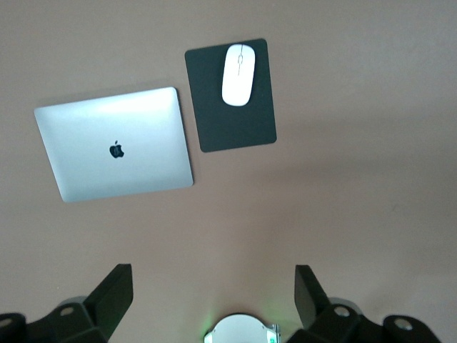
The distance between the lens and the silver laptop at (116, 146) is 59.2 centimetres.
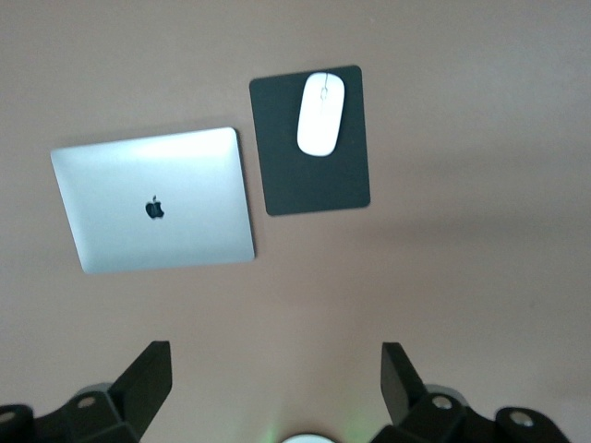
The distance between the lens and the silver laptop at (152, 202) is 57.4 centimetres.
